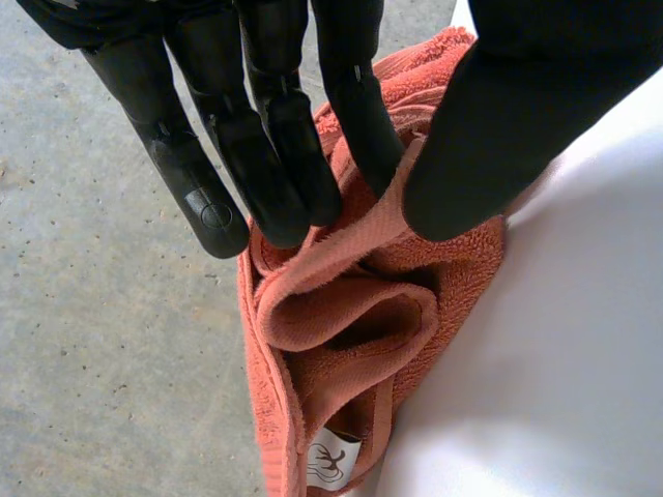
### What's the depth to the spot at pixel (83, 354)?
0.38 m

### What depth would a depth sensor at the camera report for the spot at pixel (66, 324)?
0.38 m

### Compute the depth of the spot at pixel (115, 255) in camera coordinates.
0.41 m

